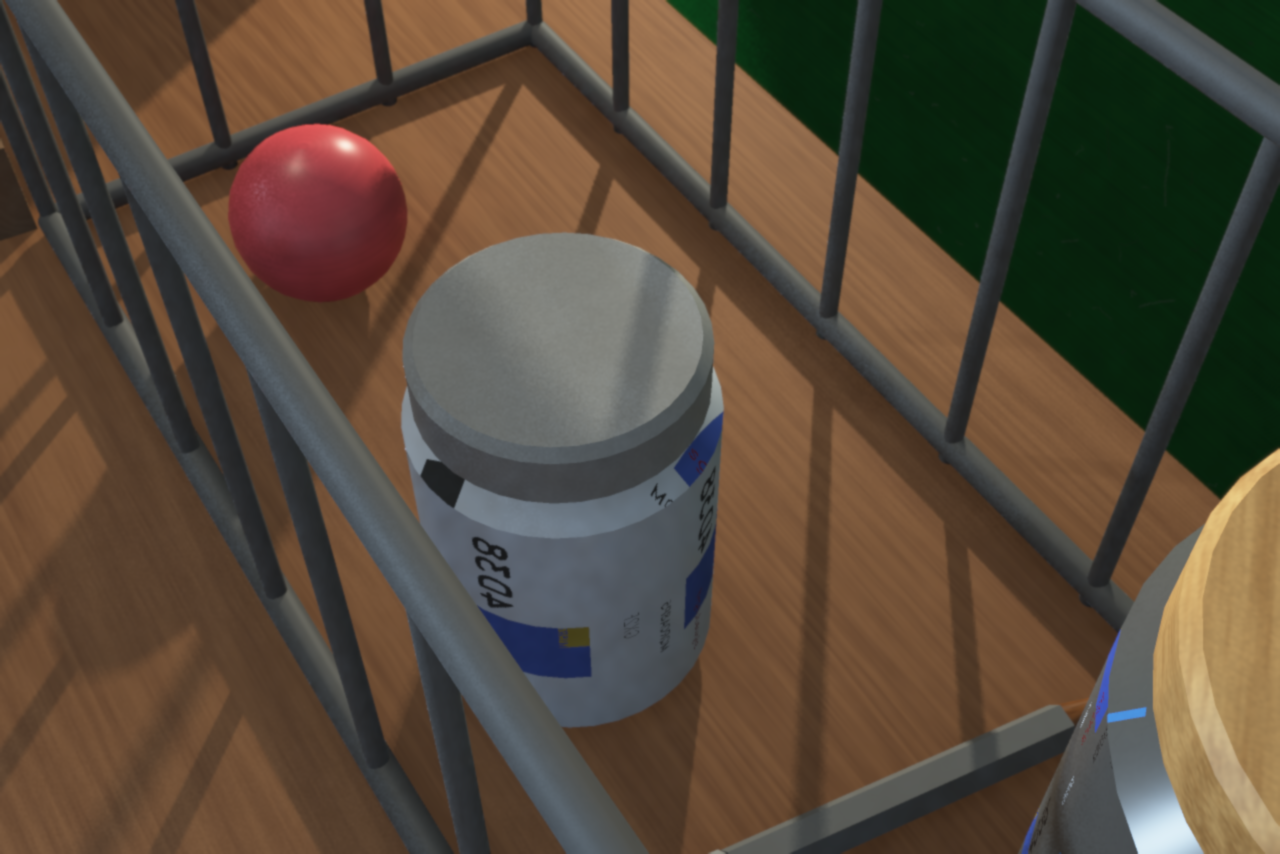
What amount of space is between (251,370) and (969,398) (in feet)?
0.635

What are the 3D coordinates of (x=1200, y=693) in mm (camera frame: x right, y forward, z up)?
(59, 162, -28)

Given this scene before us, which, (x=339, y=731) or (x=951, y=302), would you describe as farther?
(x=951, y=302)

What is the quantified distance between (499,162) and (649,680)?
18.5 cm

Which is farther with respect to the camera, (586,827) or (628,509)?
(628,509)

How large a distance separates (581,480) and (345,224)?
0.475 ft

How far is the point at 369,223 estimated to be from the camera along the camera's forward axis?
0.378 m

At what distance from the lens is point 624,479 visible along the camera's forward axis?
26.2 cm

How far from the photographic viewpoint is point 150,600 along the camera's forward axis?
347 millimetres

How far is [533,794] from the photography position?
6.58 inches

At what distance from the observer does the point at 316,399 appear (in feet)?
0.656

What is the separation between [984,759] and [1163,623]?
5.48 inches

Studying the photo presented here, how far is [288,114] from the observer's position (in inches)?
17.36

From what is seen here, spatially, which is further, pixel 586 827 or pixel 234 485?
pixel 234 485

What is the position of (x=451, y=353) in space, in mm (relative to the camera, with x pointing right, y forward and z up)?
(-33, 267, 13)

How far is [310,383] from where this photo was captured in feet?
0.663

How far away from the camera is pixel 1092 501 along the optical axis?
0.364 meters

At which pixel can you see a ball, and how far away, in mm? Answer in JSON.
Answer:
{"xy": [317, 213], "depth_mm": 372}
